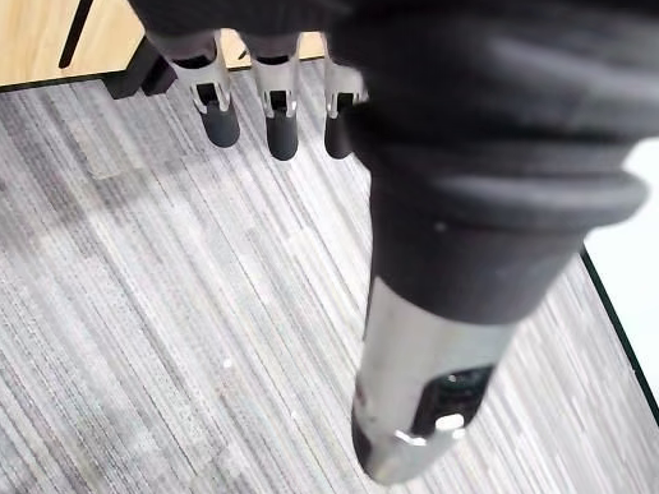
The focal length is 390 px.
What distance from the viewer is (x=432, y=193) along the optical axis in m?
0.064

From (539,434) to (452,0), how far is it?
1.242 m

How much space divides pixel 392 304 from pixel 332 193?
76.6 centimetres

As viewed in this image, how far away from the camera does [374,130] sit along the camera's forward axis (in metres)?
0.072

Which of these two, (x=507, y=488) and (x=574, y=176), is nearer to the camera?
(x=574, y=176)

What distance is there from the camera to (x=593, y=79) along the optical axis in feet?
0.178

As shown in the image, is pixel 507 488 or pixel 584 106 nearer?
pixel 584 106

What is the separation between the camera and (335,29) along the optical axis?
6.8 cm

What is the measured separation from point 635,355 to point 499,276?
2140mm

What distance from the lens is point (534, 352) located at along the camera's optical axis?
3.743 ft

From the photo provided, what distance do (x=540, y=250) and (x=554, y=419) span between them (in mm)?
1307

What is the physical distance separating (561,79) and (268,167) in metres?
0.730

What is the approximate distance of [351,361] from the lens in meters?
0.761

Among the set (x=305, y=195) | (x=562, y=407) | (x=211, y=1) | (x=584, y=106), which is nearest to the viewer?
(x=584, y=106)

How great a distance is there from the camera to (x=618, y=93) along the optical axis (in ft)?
0.179

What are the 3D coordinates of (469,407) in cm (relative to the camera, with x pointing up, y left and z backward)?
(-3.8, -3.3, -9.3)

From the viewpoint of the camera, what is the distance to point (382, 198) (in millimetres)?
73

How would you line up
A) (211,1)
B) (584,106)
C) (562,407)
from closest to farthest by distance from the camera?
(584,106)
(211,1)
(562,407)

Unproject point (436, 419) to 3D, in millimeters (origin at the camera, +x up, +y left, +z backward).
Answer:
(-41, -25, -92)

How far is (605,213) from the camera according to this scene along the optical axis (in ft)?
0.214

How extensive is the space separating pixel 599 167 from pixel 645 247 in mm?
1898

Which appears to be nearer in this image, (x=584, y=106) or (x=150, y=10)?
(x=584, y=106)

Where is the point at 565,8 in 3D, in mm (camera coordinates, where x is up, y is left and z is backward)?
(29, -29, -47)
